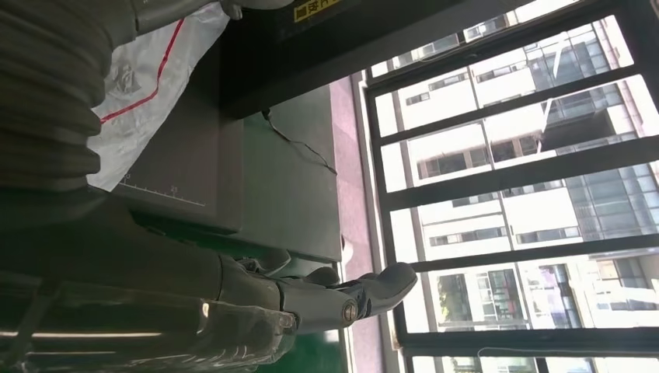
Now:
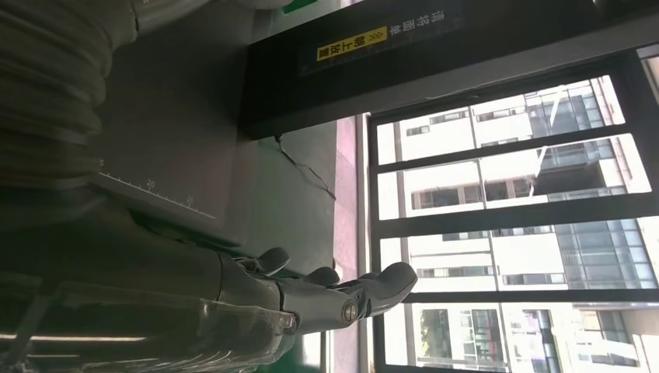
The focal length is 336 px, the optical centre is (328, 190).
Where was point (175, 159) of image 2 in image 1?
[153, 146]
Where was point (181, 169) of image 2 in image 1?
[161, 156]
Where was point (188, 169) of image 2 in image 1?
[169, 156]
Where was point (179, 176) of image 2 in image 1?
[160, 163]
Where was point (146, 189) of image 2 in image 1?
[124, 182]
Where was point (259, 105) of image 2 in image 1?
[239, 80]
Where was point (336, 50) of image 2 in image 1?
[315, 8]
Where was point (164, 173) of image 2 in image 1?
[142, 162]
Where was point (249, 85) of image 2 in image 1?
[226, 60]
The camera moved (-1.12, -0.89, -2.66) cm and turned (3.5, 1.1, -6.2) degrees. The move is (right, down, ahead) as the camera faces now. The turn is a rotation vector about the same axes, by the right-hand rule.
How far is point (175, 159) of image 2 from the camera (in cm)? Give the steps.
Match in image 1: (153, 146)
Lens distortion: small
Corrected for the turn = (153, 146) rotated by (-3.5, -1.1, 6.2) degrees = (151, 147)
Shift in x = 151 − 175 = -24 px
Pixels from centre = 151 − 328 = -177 px
Depth = (focal length × move right − pixels from centre × move ahead) / shift = (336 × (-1.12) − (-177) × (-2.66)) / (-24) = (-376.32 − 470.82) / (-24) = -847.14 / (-24) = 35.3 cm
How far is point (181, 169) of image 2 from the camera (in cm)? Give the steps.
Match in image 1: (161, 156)
Lens distortion: small
Corrected for the turn = (161, 156) rotated by (-3.5, -1.1, 6.2) degrees = (157, 158)
Shift in x = 157 − 181 = -24 px
Pixels from centre = 157 − 328 = -171 px
Depth = (focal length × move right − pixels from centre × move ahead) / shift = (336 × (-1.12) − (-171) × (-2.66)) / (-24) = (-376.32 − 454.86) / (-24) = -831.18 / (-24) = 34.6 cm
